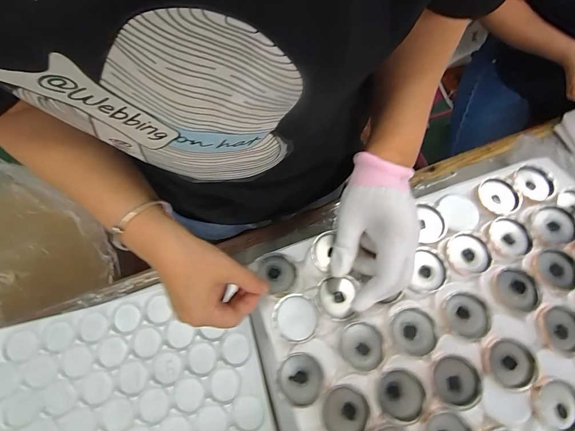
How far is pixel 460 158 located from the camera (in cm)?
68.3

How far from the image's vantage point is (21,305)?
0.703 metres

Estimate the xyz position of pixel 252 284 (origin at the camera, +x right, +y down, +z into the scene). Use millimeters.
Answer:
(-35, 70, 324)

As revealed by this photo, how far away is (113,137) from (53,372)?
0.510 metres

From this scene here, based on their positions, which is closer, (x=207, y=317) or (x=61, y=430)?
(x=207, y=317)

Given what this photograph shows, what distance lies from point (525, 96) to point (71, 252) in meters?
1.244

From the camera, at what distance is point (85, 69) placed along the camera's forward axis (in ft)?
0.534

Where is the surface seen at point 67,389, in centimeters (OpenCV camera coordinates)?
(-35.5, 28.0, 51.8)

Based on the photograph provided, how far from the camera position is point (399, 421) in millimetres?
304

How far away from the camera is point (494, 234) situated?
368mm

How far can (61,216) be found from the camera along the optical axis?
804mm

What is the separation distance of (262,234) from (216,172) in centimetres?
34.3

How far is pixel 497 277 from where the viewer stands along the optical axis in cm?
34.7

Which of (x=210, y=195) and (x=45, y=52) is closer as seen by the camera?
(x=45, y=52)

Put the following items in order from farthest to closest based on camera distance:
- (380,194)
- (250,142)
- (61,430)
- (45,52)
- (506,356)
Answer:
(61,430) → (506,356) → (380,194) → (250,142) → (45,52)

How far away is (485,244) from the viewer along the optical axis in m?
0.360

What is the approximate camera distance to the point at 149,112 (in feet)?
0.642

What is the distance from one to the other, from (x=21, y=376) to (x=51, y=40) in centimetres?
59.4

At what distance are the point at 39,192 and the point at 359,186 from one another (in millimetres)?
878

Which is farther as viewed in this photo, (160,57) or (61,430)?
(61,430)

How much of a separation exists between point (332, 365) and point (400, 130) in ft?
0.799

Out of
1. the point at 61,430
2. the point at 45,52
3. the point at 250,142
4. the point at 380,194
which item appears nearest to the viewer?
the point at 45,52

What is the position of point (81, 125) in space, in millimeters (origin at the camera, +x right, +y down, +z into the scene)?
(-132, -57, 205)
